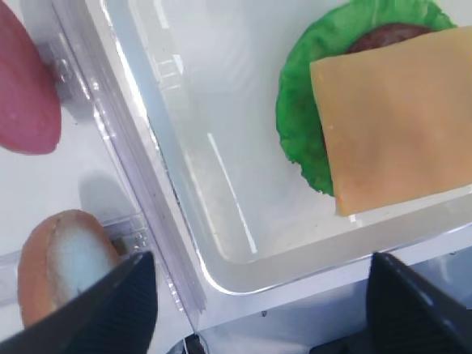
the tomato slice @ column 24, row 90 L/R of the fingertips - left
Image up/down needed from the gripper's centerline for the tomato slice @ column 24, row 90 - up
tool tip to the tomato slice @ column 24, row 90 along axis - 79 mm
